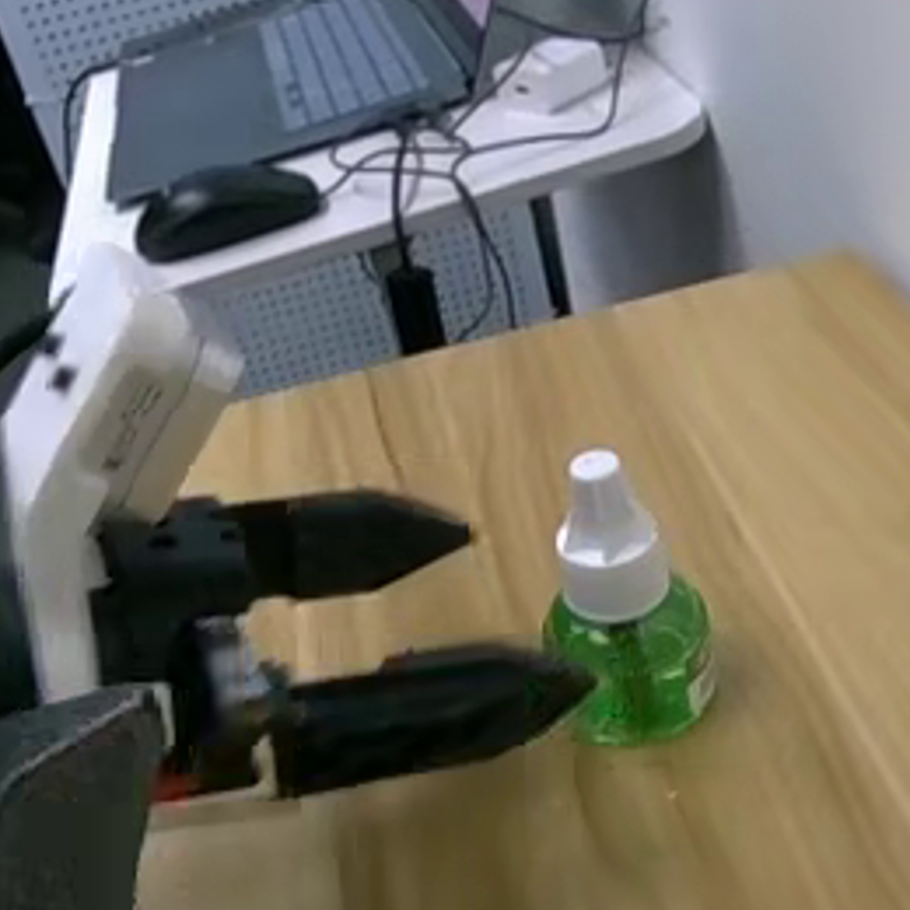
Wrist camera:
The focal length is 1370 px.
Query: Give the position of the laptop in the camera frame (x right, y down, z forward), in m.
Result: (-0.163, -0.355, 0.948)
Query: Give three numbers, x, y, z, in m: the position of the green liquid bottle relative to the camera, with axes x right, y down, z forward.
Result: (0.027, 0.009, 0.354)
